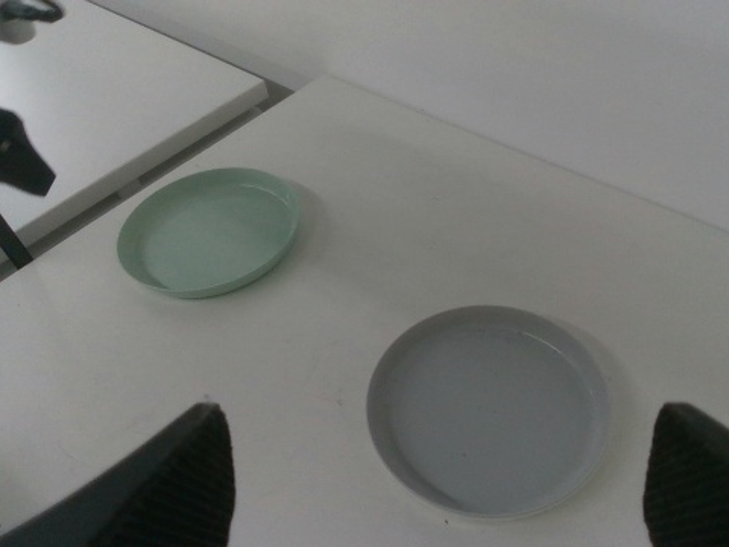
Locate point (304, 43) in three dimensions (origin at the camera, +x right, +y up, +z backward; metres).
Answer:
(-0.079, 0.305, -0.918)

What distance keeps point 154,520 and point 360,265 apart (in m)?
0.581

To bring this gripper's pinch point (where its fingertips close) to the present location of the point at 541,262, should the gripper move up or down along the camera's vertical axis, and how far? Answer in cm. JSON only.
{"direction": "up", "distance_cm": 4.3}

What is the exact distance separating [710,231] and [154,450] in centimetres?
65.3

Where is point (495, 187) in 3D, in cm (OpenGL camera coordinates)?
(14.0, 9.2, -72.6)

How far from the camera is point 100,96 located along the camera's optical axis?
94.2 centimetres

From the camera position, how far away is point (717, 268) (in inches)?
23.95

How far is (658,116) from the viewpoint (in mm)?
607

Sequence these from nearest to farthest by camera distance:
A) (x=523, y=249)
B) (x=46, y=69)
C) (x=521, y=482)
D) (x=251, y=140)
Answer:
(x=521, y=482), (x=523, y=249), (x=251, y=140), (x=46, y=69)

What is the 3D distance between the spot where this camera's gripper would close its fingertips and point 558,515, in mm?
394

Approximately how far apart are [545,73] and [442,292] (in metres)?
0.241

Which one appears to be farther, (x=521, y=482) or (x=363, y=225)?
(x=363, y=225)

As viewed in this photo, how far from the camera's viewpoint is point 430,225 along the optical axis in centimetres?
69.8

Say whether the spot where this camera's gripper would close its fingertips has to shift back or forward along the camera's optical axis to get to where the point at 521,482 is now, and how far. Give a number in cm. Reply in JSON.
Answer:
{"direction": "forward", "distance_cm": 36.8}

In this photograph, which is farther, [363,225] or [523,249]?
[363,225]

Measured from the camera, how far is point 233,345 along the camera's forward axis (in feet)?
2.014

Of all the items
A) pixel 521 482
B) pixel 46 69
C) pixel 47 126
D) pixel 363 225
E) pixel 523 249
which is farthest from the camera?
pixel 46 69

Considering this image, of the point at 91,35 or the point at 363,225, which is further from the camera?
the point at 91,35

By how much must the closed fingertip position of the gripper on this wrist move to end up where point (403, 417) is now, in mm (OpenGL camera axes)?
(18, -80, -417)

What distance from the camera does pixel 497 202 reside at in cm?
70.8

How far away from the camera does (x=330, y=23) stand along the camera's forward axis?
0.855 meters

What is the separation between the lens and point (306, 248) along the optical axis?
0.694 m

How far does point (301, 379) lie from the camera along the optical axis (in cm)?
57.9

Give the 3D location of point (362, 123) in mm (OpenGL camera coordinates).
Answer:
(-3, 183, -840)

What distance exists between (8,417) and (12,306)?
0.136m

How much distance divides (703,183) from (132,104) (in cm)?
69.8

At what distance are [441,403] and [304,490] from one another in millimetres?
123
